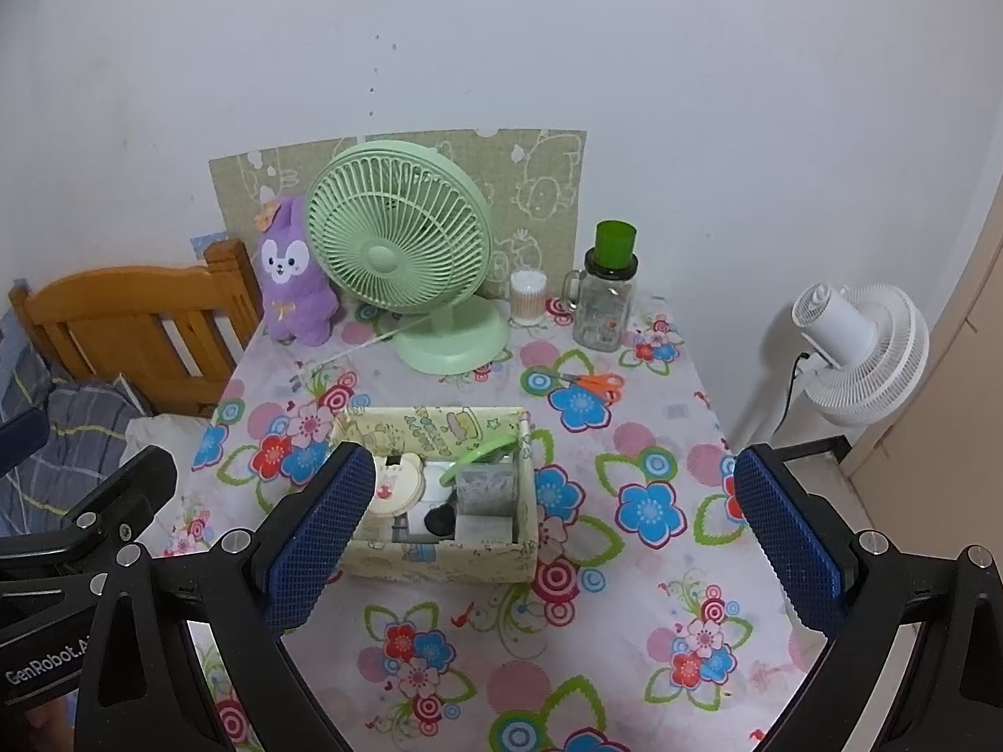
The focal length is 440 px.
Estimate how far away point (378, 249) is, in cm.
41.6
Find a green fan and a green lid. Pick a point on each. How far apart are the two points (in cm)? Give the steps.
Green fan: at (395, 221), depth ≈ 39.5 cm
Green lid: at (614, 234), depth ≈ 54.5 cm
Offset across the image ≈ 22.7 cm
Depth offset = 54.5 − 39.5 = 15.0 cm
Straight-line distance = √(offset across the image² + depth offset²) = √(22.7² + 15.0²) = 27.2 cm
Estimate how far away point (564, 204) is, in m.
0.652
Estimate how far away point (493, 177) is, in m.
0.610
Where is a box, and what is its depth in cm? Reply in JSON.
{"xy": [387, 431], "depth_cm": 43.2}
